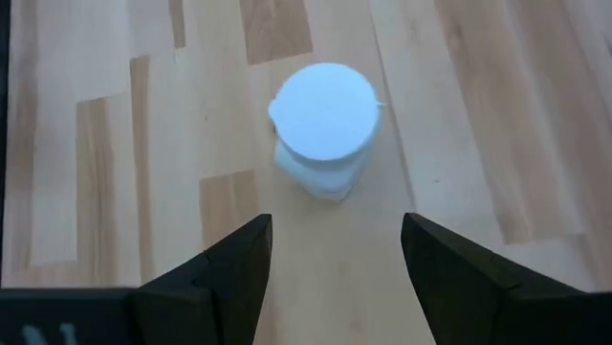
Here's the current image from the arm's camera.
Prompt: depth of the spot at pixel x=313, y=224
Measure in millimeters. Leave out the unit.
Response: 190

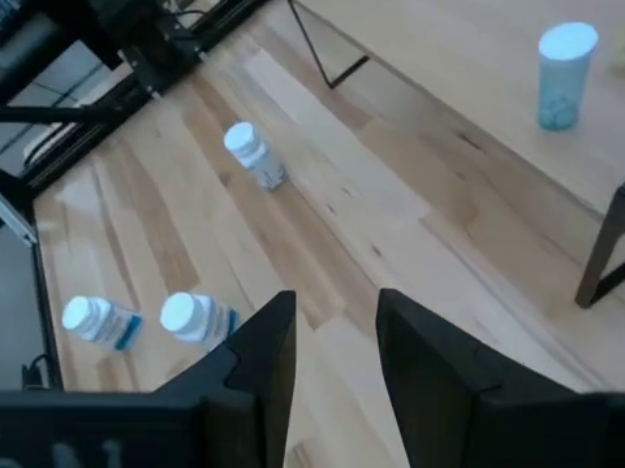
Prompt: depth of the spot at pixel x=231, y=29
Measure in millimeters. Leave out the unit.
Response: 758

